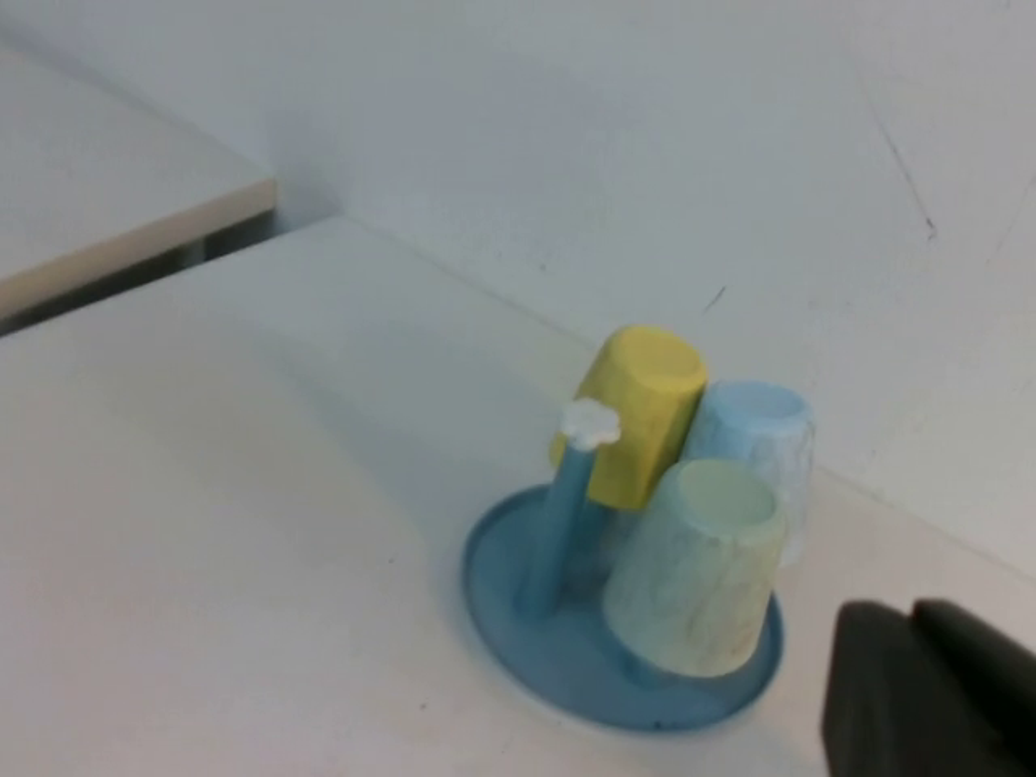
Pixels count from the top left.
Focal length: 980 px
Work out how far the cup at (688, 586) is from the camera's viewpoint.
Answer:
Approximately 433 mm.
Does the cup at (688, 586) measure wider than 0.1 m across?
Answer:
Nope.
